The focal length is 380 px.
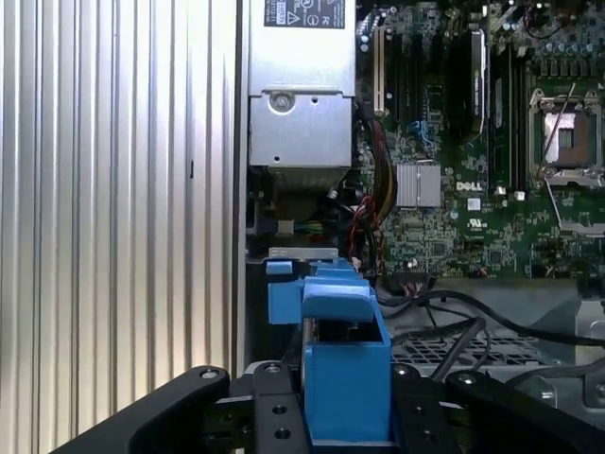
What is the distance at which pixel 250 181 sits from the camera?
250 mm

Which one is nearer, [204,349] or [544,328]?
[544,328]

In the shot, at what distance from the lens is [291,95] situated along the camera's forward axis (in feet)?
0.759

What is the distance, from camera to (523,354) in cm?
32.1

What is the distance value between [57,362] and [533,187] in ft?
1.725

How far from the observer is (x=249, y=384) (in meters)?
0.115

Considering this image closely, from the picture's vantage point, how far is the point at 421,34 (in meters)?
0.376

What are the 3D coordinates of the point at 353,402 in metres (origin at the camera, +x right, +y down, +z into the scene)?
(0.014, 0.047, 0.103)

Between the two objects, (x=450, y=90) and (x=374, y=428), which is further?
(x=450, y=90)

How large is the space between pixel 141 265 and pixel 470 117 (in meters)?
0.348

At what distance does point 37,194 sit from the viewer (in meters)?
0.392

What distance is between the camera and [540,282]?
1.279 feet

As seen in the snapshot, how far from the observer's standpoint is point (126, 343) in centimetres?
39.2

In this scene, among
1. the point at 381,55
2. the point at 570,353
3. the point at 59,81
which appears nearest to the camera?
the point at 570,353

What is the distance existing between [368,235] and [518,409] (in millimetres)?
223

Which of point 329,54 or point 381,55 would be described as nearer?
point 329,54

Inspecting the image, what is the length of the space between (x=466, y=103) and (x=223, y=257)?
0.278 meters

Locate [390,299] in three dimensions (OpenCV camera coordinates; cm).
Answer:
(8.9, 6.7, 37.4)

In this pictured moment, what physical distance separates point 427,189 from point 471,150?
0.063 meters

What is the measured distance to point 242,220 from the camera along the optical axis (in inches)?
8.85

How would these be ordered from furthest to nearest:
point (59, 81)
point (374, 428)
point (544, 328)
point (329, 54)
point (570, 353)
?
1. point (59, 81)
2. point (544, 328)
3. point (570, 353)
4. point (329, 54)
5. point (374, 428)

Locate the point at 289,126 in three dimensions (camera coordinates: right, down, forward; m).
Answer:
(-0.007, -0.065, 0.231)

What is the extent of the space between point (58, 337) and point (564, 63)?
1.958ft
